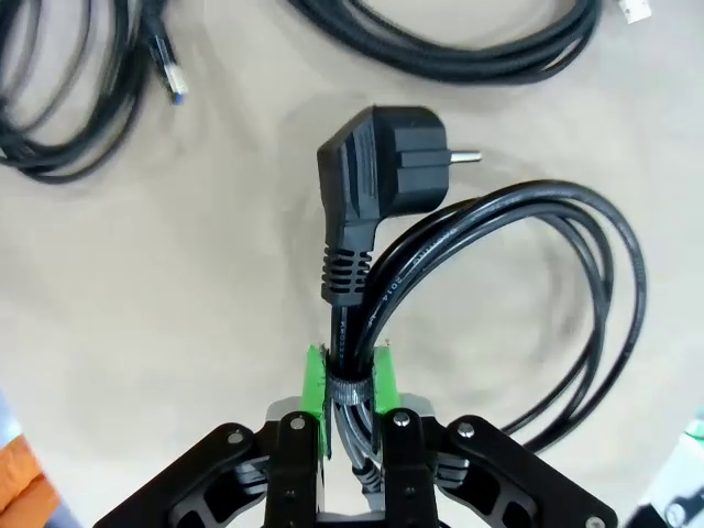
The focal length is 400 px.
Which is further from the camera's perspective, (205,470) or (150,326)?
(150,326)

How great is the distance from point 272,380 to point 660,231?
23.8 centimetres

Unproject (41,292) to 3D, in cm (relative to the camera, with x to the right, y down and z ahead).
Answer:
(-19.0, 1.3, 19.3)

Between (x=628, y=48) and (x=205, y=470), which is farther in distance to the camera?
(x=628, y=48)

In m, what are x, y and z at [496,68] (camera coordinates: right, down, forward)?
(0.058, -0.080, 0.136)

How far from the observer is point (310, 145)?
16.5cm

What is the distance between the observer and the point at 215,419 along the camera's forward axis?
0.226 meters

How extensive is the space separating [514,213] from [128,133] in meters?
0.172

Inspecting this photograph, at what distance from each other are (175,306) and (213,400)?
6.4 centimetres

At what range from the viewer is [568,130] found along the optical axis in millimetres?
160

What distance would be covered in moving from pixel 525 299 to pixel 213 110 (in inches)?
6.95

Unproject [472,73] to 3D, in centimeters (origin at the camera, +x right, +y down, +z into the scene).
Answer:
(4.8, -7.8, 13.8)

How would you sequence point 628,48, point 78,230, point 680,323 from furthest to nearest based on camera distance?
point 680,323, point 78,230, point 628,48

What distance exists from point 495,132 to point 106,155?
0.180 m

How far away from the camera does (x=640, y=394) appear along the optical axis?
8.84 inches

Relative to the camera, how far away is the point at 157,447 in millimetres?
239

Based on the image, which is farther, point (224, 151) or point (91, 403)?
point (91, 403)

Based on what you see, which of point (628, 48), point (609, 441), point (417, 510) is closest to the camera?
point (417, 510)

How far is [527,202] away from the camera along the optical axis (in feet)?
0.459

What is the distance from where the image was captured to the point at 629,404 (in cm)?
22.7

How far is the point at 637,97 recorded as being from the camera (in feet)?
0.494

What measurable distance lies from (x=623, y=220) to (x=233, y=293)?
0.192 m

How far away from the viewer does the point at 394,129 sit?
11.3 centimetres
